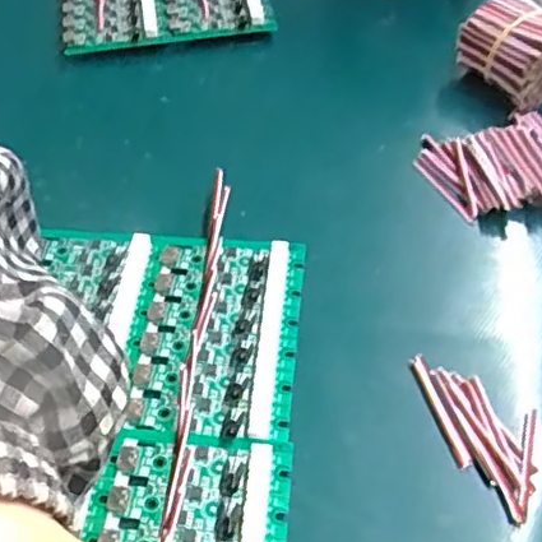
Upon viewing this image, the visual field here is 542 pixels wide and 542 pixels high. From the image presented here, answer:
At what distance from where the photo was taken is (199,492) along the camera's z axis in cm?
24.4

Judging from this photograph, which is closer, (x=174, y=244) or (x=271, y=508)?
(x=271, y=508)

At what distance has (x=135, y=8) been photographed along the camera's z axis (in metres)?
0.44

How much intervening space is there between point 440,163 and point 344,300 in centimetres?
9.3

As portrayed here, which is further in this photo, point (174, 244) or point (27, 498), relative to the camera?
point (174, 244)

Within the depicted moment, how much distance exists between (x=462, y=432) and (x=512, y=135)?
0.524 ft

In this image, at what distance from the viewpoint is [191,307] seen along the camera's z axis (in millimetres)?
300

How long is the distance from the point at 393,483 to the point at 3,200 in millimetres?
181

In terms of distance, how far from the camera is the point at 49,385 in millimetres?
193

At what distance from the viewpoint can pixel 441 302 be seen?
0.30 meters

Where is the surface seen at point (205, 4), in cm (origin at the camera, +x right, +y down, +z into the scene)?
(-4.0, -16.1, 44.6)

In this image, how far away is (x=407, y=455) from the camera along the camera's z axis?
0.26 metres

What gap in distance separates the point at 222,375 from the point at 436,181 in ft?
0.49

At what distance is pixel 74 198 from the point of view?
1.148 ft

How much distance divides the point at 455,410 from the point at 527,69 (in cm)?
18.1

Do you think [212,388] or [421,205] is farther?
[421,205]

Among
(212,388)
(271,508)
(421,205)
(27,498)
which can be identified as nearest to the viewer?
(27,498)

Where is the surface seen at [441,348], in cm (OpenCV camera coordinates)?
(6.8, 3.2, 28.7)

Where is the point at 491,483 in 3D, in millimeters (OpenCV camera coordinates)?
(77, 75, 248)

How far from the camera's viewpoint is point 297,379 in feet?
0.91

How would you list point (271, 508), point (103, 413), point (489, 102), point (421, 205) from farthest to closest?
point (489, 102)
point (421, 205)
point (271, 508)
point (103, 413)

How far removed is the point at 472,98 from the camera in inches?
15.17

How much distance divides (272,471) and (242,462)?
0.036 feet
